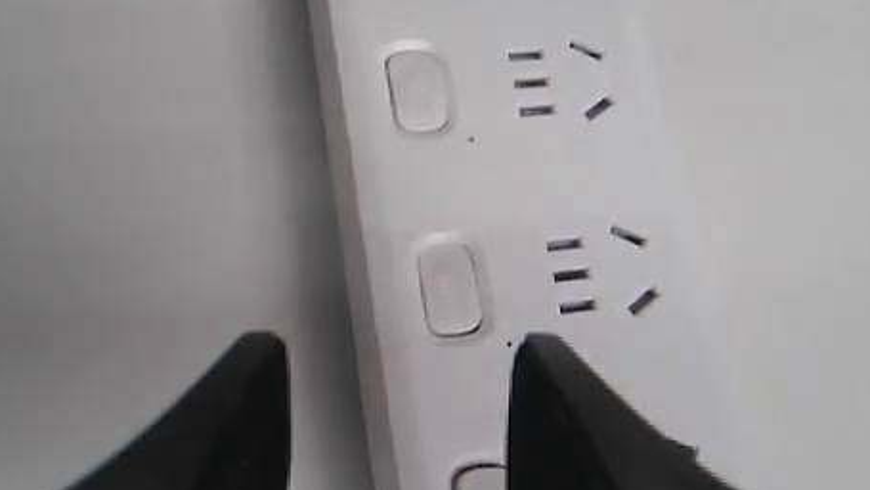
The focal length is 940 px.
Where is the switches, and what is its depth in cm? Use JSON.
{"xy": [452, 289], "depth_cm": 18.1}
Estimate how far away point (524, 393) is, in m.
0.107
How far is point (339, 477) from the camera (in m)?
0.194
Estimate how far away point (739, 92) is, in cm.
24.5
